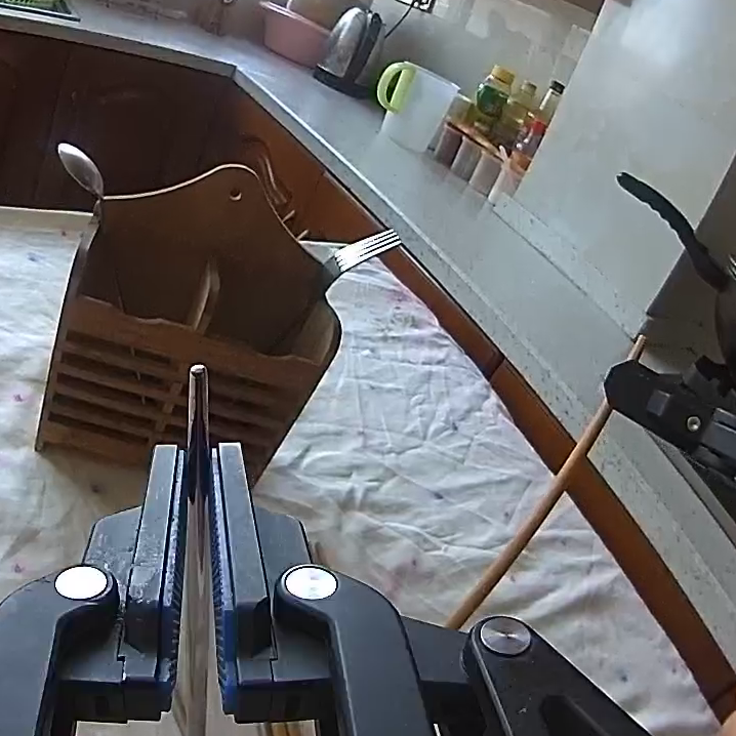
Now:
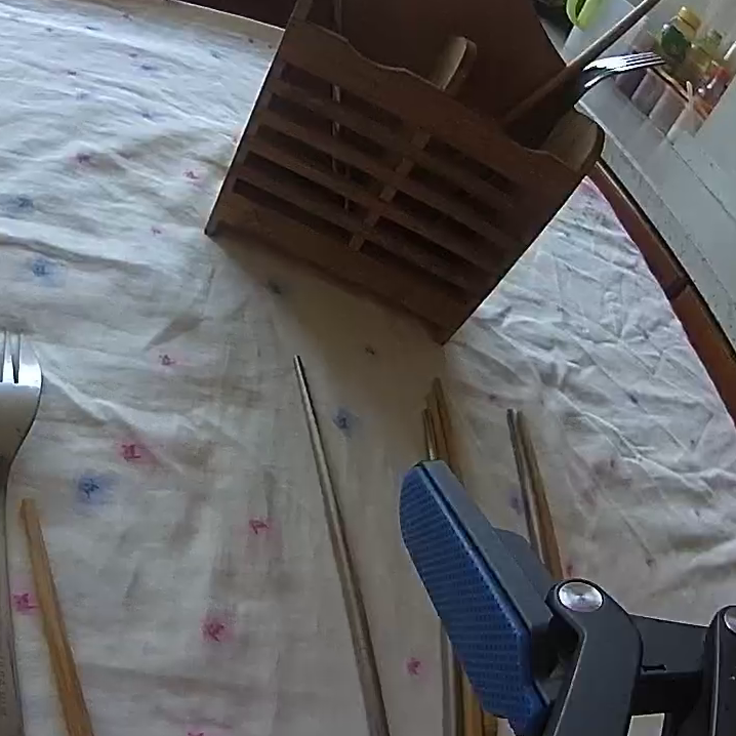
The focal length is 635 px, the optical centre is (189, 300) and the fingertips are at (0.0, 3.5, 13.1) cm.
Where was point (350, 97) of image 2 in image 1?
[122, 348]
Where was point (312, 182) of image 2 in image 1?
[108, 408]
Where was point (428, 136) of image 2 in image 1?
[190, 365]
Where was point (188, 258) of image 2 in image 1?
[23, 478]
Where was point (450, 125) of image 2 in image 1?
[206, 355]
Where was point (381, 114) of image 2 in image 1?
[149, 355]
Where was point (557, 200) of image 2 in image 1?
[310, 385]
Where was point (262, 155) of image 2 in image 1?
[65, 394]
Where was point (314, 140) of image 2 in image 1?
[102, 380]
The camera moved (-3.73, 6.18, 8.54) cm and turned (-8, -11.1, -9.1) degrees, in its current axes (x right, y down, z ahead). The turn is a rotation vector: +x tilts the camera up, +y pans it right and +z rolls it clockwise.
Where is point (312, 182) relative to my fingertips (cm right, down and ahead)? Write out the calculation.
Same point in image 1: (108, 408)
Lens distortion: small
Corrected for the turn = (108, 408) rotated by (8, 11.1, 9.1) degrees = (223, 314)
Parallax in y = 314 - 182 = 132 px
Pixels from centre = 314 - 300 = 14 px
Depth = (focal length × move down - pixels from centre × move ahead) / parallax = (635 × 6.18 - 14 × 8.54) / 132 = (3924.3 - 119.56) / 132 = 3804.74 / 132 = 28.8 cm
Right of the camera ≈ 5.7 cm
Down from the camera ≈ -5.5 cm
Offset = (right, down, depth) - fingertips = (5.7, -5.5, 28.8) - (0.0, 3.5, 13.1) = (5.7, -9.0, 15.7) cm
If I closed now, would that point be between the fingertips? no
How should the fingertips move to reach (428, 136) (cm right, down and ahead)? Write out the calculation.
Same point in image 1: (190, 365)
Lens distortion: too large to triangulate
Depth ≈ 24.8 cm
Right of the camera ≈ 10.1 cm
Down from the camera ≈ -6.9 cm
Offset = (right, down, depth) - fingertips = (10.1, -6.9, 24.8) - (0.0, 3.5, 13.1) = (10.1, -10.4, 11.7) cm
If I closed now, would that point be between the fingertips? no
